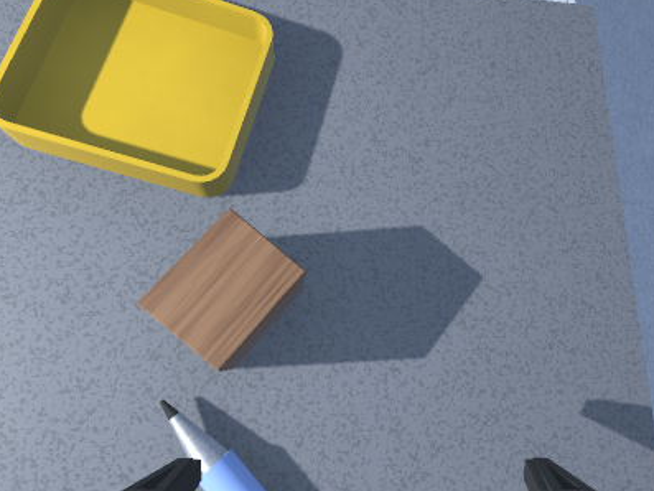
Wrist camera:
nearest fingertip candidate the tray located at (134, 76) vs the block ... the block
